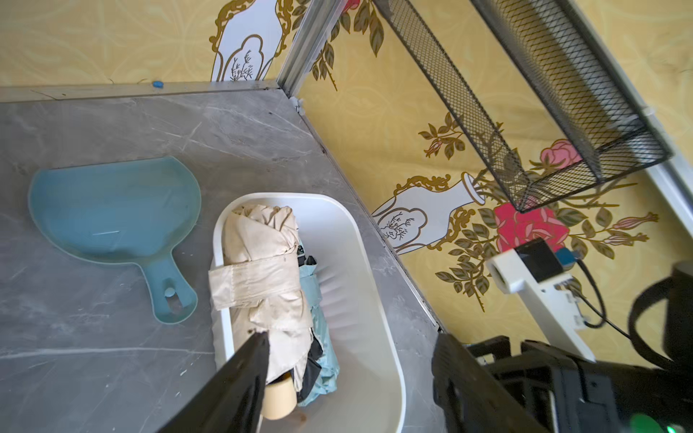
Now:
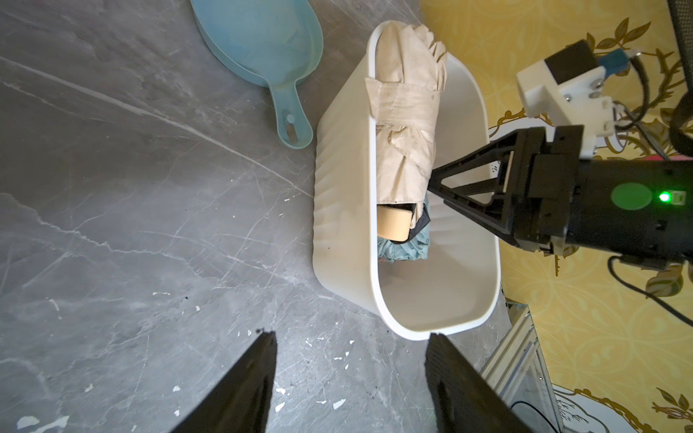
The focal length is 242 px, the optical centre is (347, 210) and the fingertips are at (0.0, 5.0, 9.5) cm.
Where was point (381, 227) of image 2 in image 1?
[264, 409]
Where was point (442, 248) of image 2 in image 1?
[357, 357]
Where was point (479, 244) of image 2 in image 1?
[381, 347]
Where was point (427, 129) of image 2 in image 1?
[287, 290]
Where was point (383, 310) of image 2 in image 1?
out of view
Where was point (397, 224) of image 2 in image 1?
[279, 400]
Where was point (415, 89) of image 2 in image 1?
[264, 261]
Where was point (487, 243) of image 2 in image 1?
[386, 345]
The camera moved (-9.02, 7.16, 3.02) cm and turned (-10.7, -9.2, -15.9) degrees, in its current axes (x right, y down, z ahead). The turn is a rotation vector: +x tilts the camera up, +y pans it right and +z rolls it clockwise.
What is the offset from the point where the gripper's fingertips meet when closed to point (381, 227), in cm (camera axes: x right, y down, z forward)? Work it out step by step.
In image 1: (264, 409)
Lens distortion: small
Corrected for the turn = (264, 409) rotated by (10.7, 9.2, 15.9) degrees = (275, 316)
Shift in x = 275 - 381 = -106 px
Pixels from centre = 275 - 347 = -72 px
Depth = (focal length × move right - pixels from centre × move ahead) / shift = (242 × (-9.02) - (-72) × 3.02) / (-106) = (-2182.84 - (-217.44)) / (-106) = -1965.4 / (-106) = 18.5 cm
Right of the camera = (x - centre x) × depth / focal length = (381 - 347) × 18.5 / 242 = 2.6 cm
Down from the camera = (y - centre y) × depth / focal length = (227 - 210) × 18.5 / 242 = 1.3 cm
Offset = (right, down, depth) - fingertips = (2.6, 1.3, 18.5) - (0.0, 5.0, 9.5) = (2.6, -3.7, 9.0) cm
Between the fingers? no
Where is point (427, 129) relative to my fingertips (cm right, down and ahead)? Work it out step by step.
In image 1: (287, 290)
Lens distortion: small
Corrected for the turn = (287, 290) rotated by (10.7, 9.2, 15.9) degrees = (316, 228)
Shift in x = 316 - 427 = -111 px
Pixels from centre = 316 - 347 = -31 px
Depth = (focal length × move right - pixels from centre × move ahead) / shift = (242 × (-9.02) - (-31) × 3.02) / (-111) = (-2182.84 - (-93.62)) / (-111) = -2089.22 / (-111) = 18.8 cm
Right of the camera ≈ 6.2 cm
Down from the camera ≈ -5.9 cm
Offset = (right, down, depth) - fingertips = (6.2, -5.9, 18.8) - (0.0, 5.0, 9.5) = (6.2, -10.9, 9.3) cm
Between the fingers? no
